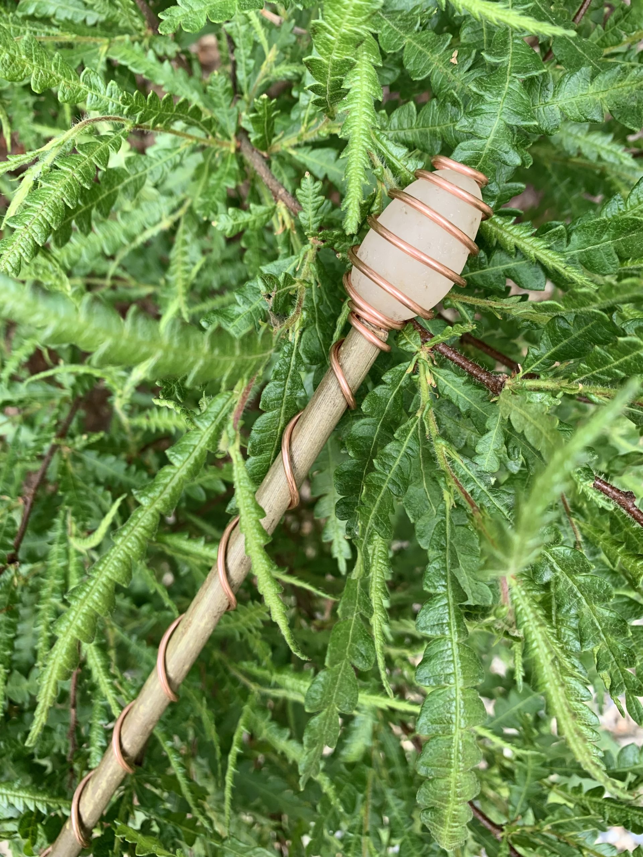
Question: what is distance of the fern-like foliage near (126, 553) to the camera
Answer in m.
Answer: 0.178

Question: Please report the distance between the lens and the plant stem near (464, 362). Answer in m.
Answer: 0.177

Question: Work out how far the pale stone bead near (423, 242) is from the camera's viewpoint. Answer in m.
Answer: 0.163

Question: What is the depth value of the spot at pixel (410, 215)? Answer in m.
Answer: 0.164

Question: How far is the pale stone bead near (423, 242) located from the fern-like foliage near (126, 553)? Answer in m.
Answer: 0.095

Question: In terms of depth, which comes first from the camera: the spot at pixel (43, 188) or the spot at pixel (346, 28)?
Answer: spot at pixel (346, 28)

